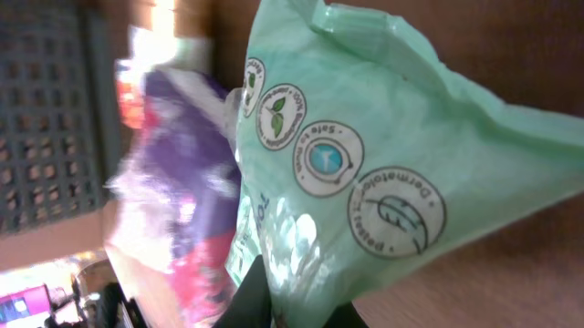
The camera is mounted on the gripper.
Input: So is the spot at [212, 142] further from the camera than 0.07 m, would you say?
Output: yes
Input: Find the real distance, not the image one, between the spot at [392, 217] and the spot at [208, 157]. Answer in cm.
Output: Somewhere around 8.2 cm.
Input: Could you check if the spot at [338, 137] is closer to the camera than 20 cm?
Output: yes
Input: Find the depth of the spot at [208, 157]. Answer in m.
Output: 0.121 m, roughly.
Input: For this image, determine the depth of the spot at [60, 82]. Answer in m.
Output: Maybe 0.451 m.
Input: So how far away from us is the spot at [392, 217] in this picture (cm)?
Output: Somewhere near 6.2 cm.
